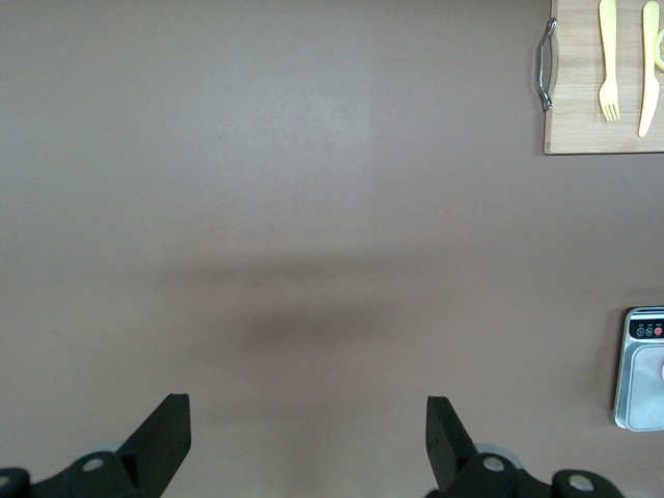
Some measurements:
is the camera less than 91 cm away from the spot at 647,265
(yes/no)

Yes

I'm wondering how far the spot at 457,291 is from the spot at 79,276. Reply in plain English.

That's roughly 53.8 cm.

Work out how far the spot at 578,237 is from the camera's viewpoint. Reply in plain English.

Roughly 60.1 cm from the viewpoint.

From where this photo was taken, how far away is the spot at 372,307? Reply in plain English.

Roughly 59.4 cm from the viewpoint.

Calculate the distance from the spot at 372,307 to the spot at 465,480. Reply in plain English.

Just about 49.5 cm.

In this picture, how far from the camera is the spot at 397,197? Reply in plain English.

I'd say 56.8 cm.

